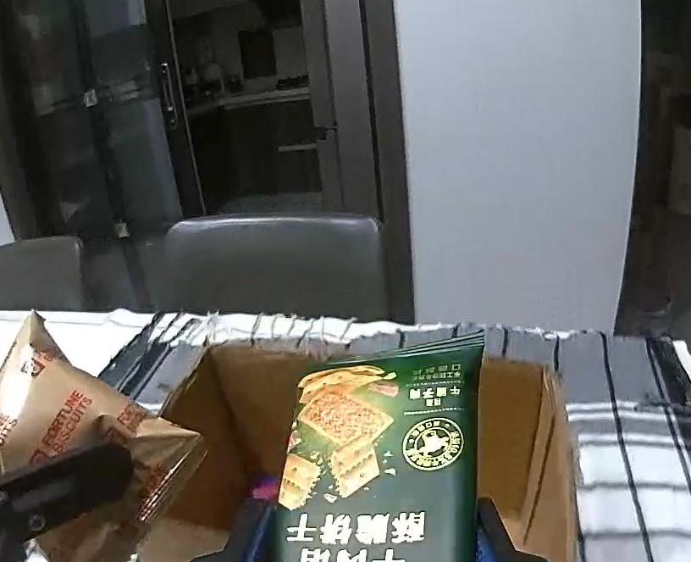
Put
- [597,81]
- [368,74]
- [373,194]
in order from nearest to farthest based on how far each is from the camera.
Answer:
[597,81] < [368,74] < [373,194]

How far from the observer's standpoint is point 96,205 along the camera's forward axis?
1.81m

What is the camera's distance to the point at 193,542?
0.716 ft

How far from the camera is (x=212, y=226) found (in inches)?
30.69

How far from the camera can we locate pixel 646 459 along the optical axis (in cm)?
39.7

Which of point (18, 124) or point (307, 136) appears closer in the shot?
point (18, 124)

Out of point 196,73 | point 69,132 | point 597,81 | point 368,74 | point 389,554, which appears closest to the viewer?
point 389,554

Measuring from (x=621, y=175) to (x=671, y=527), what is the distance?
107.6 centimetres

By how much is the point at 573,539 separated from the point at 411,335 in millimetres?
434

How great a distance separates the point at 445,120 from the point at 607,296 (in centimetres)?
65.7

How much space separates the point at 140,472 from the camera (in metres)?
0.14

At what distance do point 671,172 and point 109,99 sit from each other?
3095 mm

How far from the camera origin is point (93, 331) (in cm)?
74.3

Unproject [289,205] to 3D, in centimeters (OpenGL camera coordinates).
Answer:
(-37.2, 50.5, -344.5)

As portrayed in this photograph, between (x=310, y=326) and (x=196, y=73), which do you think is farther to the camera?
(x=196, y=73)

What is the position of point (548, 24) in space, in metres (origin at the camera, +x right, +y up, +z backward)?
(0.465, 0.632, -1.075)

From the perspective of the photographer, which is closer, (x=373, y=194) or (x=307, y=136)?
(x=373, y=194)

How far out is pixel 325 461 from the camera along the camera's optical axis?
114mm

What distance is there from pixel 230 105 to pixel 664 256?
285.4 centimetres

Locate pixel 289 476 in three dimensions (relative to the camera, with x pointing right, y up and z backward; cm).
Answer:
(-1.3, -4.4, -11.3)

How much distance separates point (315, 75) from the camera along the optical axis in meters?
1.56

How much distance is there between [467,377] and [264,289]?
2.092 ft

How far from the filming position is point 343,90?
147.9 centimetres
